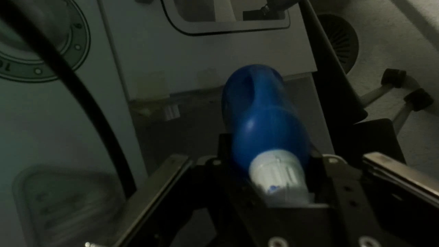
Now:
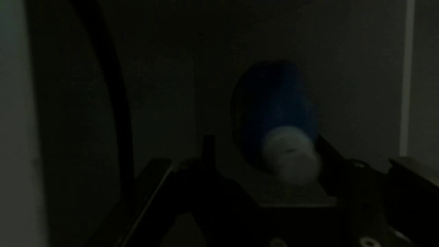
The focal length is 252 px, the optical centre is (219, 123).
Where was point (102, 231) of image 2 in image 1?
on the gripper
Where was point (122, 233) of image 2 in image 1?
on the gripper
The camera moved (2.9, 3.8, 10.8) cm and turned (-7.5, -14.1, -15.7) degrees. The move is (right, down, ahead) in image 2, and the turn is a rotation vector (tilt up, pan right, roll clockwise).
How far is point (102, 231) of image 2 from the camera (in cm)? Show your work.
Same point in image 1: it moves with the camera, so can't triangulate
Depth ≈ 8.5 cm
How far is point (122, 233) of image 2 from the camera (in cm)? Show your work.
Same point in image 1: it moves with the camera, so can't triangulate
Depth ≈ 8.4 cm
